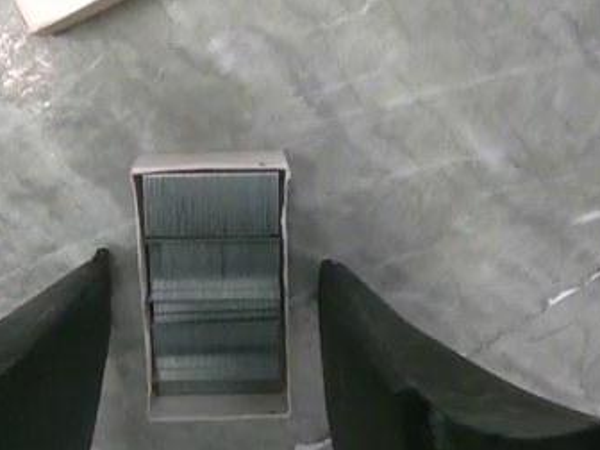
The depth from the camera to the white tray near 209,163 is 13.4 cm.
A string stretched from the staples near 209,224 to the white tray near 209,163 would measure 1.2 cm.
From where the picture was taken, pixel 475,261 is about 15.6 cm away.
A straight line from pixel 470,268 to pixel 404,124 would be 3.5 cm long.
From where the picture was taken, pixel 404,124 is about 14.6 cm away.
